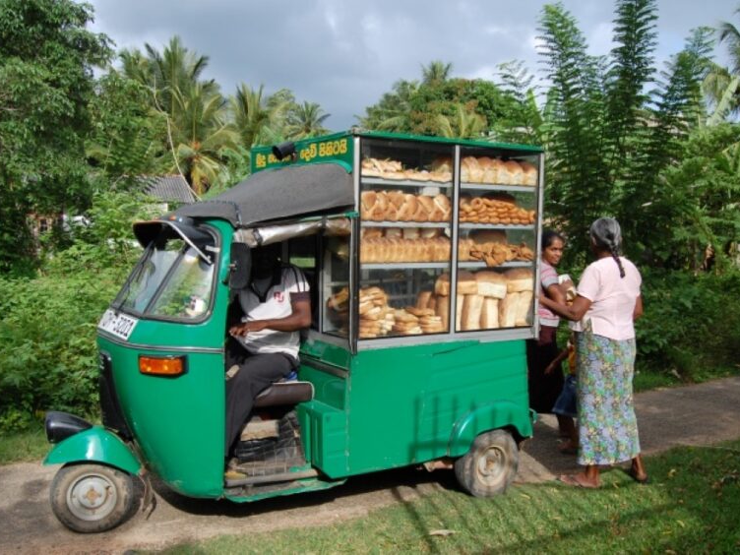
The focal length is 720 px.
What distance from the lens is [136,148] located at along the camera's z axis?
14.6 m

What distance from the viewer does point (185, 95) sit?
3301cm

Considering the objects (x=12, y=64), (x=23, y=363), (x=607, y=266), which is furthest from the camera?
(x=12, y=64)

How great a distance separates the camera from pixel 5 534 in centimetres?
424

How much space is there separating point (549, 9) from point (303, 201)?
7.44 metres

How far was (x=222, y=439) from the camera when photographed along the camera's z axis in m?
4.11

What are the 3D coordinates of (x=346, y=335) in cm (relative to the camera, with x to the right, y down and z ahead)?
(-14, 36, 447)

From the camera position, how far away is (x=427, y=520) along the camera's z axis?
4466mm

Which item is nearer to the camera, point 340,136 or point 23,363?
point 340,136

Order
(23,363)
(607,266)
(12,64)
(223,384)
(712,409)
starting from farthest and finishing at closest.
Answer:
(12,64)
(712,409)
(23,363)
(607,266)
(223,384)

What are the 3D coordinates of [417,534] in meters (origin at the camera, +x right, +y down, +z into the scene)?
(0.28, 1.51, 4.24)

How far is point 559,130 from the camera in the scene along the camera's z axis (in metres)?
10.6

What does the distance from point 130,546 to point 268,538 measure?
2.52ft

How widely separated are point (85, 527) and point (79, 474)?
0.31 metres

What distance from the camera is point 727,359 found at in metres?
9.58

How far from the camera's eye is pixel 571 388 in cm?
565

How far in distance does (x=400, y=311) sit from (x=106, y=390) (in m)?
1.85

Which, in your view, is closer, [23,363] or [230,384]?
[230,384]

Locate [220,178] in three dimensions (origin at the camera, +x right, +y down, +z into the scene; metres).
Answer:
(-2.91, -1.93, 14.09)

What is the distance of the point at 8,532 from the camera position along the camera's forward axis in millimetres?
4264

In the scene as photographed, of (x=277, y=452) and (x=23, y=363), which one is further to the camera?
(x=23, y=363)

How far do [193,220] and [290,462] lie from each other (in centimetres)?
160

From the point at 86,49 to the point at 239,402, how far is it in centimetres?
1243
